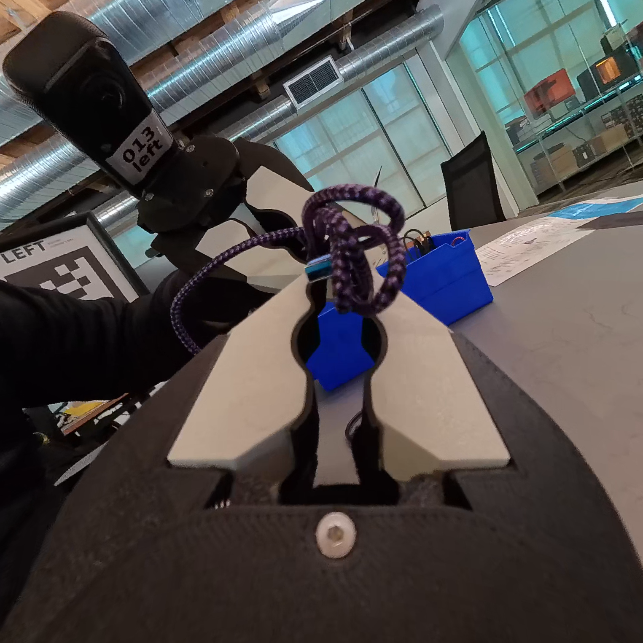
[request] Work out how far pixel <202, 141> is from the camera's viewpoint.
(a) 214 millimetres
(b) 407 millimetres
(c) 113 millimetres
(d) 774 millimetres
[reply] (a) 214 millimetres
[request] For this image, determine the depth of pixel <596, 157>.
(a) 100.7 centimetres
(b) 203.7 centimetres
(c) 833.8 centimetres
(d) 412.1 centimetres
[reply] (d) 412.1 centimetres
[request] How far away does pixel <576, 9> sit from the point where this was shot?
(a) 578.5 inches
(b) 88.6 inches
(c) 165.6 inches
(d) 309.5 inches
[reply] (c) 165.6 inches
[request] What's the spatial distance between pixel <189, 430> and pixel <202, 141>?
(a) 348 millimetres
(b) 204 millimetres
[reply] (b) 204 millimetres
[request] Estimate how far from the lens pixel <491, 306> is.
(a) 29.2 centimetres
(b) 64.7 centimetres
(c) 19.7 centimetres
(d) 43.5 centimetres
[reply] (d) 43.5 centimetres
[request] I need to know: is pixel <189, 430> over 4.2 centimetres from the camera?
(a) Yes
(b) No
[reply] (a) Yes
